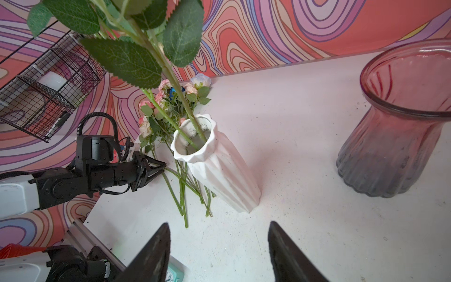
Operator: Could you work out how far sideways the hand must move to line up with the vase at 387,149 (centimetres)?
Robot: Right: 22.1cm
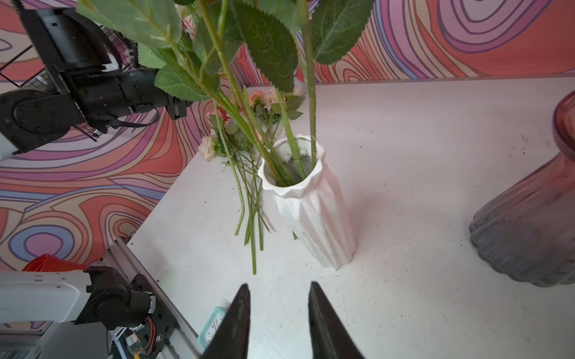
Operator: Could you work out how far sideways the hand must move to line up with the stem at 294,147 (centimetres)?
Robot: Right: 2.3cm
